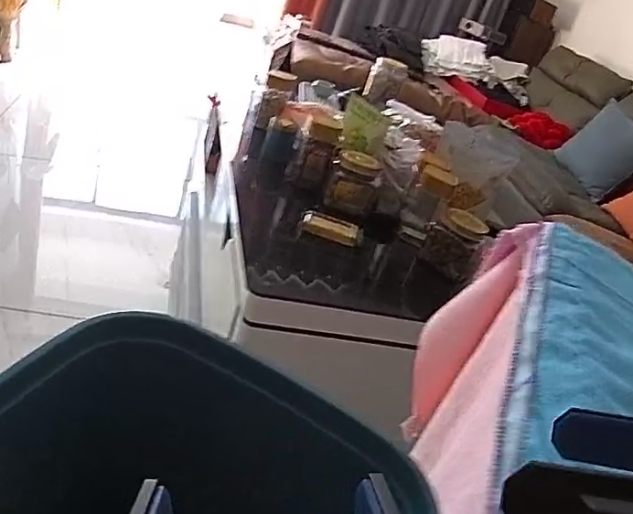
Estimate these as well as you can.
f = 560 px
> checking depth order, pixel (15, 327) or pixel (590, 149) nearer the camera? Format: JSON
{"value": "pixel (15, 327)"}
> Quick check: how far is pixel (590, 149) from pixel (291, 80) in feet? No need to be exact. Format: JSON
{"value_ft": 5}
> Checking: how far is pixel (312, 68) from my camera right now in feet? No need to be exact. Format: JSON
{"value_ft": 7}
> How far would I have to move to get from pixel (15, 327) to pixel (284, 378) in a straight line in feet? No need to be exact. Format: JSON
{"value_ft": 3}
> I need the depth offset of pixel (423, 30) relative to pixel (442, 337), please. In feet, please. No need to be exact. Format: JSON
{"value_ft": 10}
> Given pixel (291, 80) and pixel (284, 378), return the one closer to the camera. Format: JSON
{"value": "pixel (284, 378)"}
